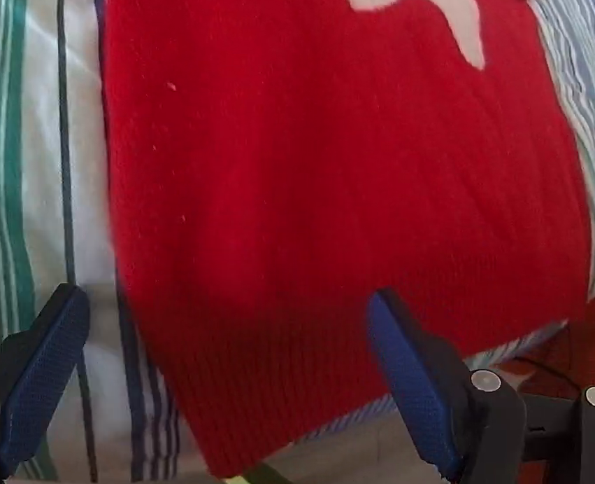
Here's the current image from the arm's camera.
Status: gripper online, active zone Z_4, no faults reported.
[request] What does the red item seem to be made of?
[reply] Knitted fabric
[request] nearer the camera? the spot at pixel 33,87 or the red sweater at 302,134
[reply] the spot at pixel 33,87
[request] what is distance between the spot at pixel 552,274 and the red sweater at 302,134
I need it in centimeters. Roughly is fine.
[reply] 19 cm
[request] Give the 3D distance separating the spot at pixel 75,21 and the spot at pixel 33,87. I need it in centimeters. Roughly is fine.
[reply] 3 cm
[request] distance from camera to the spot at pixel 552,274 (centimeters)? Roughly is fine.
[reply] 24 cm
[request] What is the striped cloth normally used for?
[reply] Covering a bed
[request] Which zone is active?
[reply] The active zone is Z_4.
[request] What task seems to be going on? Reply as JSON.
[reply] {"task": "handling or folding a garment on a bed"}
